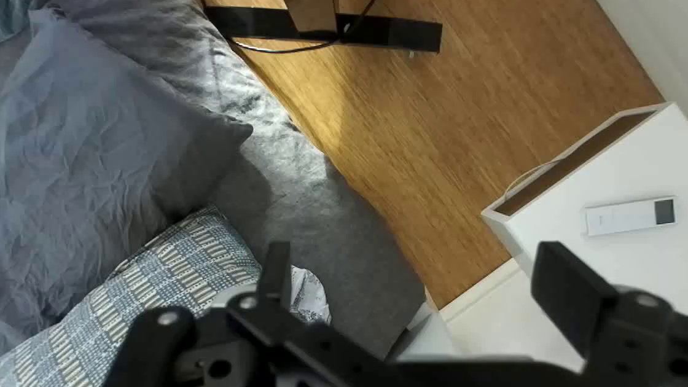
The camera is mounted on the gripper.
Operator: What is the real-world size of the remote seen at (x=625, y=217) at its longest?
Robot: 0.127 m
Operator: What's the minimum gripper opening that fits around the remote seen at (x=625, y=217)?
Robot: 0.045 m
